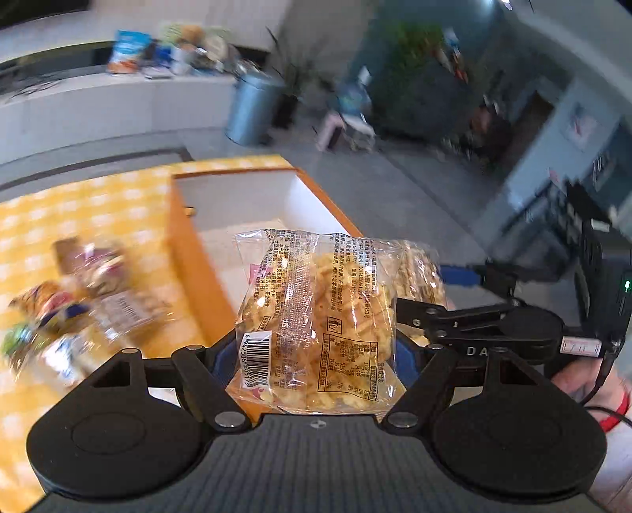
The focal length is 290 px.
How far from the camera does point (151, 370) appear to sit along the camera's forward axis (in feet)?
0.26

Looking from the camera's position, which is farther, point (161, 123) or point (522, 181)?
point (522, 181)

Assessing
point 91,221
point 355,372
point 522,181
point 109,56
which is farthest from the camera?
point 522,181

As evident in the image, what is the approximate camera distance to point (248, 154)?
1.40 metres

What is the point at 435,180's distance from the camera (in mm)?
2262

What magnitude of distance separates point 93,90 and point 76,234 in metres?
1.10

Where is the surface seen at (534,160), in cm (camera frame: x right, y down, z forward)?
(282.5, -135.3, 290.8)

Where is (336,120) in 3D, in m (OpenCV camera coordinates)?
(0.117, -0.879, 1.652)

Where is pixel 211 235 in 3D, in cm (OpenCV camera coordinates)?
(-14.9, -4.0, 39.6)

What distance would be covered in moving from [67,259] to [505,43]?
4.32 metres

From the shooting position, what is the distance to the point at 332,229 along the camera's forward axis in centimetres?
41.3

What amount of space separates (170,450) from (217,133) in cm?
166.0

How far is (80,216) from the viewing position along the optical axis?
0.33 m

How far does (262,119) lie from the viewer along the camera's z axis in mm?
1369

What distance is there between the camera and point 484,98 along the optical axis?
125.44 inches

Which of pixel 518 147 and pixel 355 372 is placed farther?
pixel 518 147

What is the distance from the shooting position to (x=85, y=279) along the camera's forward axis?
23.2 cm

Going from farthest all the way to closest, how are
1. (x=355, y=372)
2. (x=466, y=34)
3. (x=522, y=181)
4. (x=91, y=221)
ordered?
1. (x=522, y=181)
2. (x=466, y=34)
3. (x=91, y=221)
4. (x=355, y=372)

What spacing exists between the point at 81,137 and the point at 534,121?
4846 millimetres

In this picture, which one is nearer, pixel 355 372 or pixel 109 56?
pixel 355 372

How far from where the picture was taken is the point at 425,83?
6.745 feet

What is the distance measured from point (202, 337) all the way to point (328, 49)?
6.794 ft

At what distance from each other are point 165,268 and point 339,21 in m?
2.02
